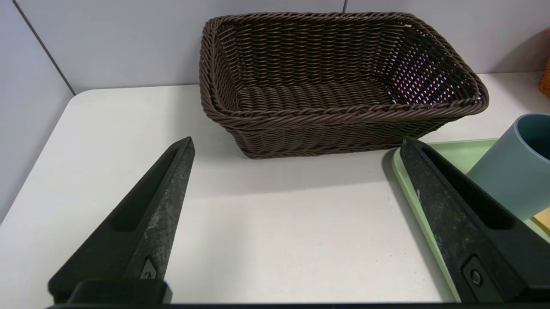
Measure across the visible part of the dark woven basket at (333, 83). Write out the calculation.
Real size ≈ 29.0 cm
Opposite edges: (201, 88), (475, 75)
Apparent size = sqrt((475 - 201)^2 + (88 - 75)^2) = 274 px
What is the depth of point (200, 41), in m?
0.382
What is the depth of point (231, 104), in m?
0.353
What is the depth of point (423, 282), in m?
0.255
